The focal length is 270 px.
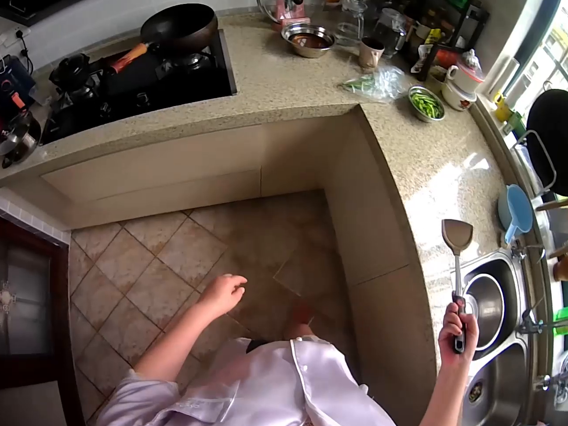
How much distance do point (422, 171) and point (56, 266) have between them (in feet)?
6.342

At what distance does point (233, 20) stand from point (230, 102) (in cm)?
53.7

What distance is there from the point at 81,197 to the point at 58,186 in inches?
6.29

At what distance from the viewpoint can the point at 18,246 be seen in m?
0.930

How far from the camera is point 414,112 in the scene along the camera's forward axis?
2.822 ft

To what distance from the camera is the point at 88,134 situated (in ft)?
2.388

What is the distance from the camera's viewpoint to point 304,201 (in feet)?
5.232

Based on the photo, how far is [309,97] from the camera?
0.825 meters

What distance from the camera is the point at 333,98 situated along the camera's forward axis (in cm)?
83.4

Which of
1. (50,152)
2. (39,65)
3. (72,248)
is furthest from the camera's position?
(72,248)

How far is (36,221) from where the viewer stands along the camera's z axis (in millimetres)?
1035

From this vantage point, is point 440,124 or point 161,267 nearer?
point 440,124

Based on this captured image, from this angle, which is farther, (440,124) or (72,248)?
(72,248)

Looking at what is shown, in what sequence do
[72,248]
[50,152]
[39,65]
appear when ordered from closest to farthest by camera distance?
[50,152] → [39,65] → [72,248]

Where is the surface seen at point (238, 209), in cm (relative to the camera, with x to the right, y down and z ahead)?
(-26.0, -1.9, 152.7)

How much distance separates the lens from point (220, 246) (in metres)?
1.443

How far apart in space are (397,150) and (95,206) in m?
1.529

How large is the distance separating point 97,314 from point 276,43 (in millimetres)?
1656

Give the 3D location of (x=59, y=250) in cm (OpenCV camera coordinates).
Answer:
(-139.4, 24.3, 126.0)

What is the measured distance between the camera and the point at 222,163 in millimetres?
1282

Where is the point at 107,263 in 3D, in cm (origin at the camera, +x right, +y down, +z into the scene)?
(-102.5, 30.5, 133.6)

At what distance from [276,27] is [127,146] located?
85.2cm
